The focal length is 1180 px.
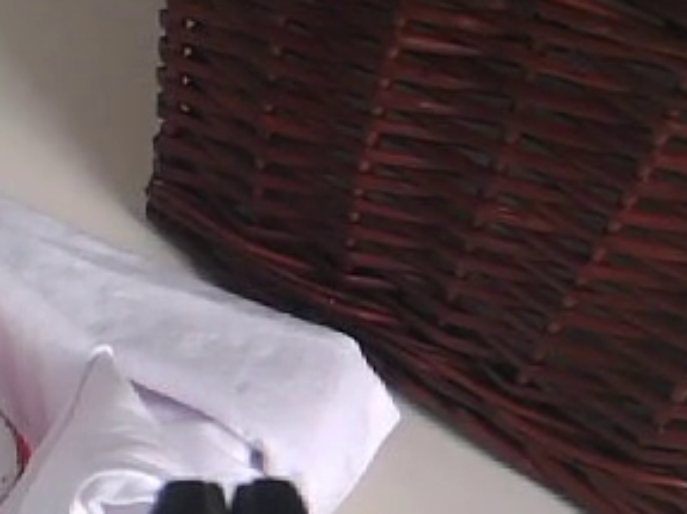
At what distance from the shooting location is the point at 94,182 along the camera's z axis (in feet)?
1.774

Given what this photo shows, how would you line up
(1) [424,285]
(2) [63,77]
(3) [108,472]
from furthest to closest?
(2) [63,77] > (1) [424,285] > (3) [108,472]

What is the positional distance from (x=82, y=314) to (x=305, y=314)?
9.1 centimetres

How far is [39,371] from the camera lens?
0.416 meters

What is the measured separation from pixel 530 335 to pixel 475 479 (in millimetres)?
73

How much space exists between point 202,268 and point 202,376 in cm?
8.2

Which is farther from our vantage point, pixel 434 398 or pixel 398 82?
pixel 434 398

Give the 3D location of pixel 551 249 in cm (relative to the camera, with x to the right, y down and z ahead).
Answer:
(6.7, -0.2, 39.5)

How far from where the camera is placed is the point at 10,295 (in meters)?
0.432

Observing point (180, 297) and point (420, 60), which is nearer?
point (420, 60)

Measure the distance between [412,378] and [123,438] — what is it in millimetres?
143

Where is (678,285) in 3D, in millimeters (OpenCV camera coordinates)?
(102, 9, 378)

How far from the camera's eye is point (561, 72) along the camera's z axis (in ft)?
1.143

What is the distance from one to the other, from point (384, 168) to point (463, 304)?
0.061 meters

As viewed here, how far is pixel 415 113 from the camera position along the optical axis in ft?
1.275

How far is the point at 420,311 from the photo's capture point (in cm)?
45.5

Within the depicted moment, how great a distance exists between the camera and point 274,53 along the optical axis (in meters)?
0.409

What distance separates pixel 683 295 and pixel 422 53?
11.0 centimetres

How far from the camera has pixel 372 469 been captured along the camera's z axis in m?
0.461

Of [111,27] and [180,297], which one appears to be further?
[111,27]

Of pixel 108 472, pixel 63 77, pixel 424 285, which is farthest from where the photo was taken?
pixel 63 77

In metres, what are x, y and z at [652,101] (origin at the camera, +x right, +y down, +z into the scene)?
(0.085, -0.043, 0.338)

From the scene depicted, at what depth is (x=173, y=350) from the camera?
454mm
